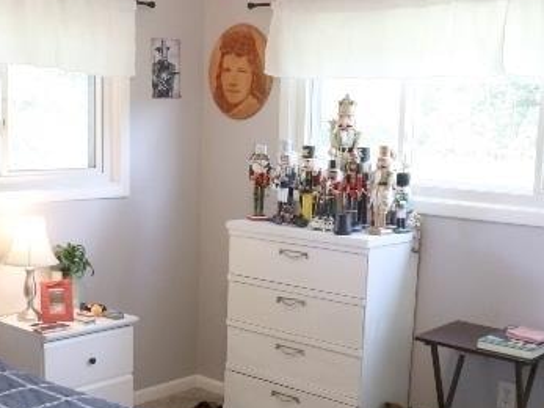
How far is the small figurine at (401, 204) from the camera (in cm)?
347.1
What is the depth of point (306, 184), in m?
3.623
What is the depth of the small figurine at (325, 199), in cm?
353.1
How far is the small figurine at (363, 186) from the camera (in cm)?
349.2
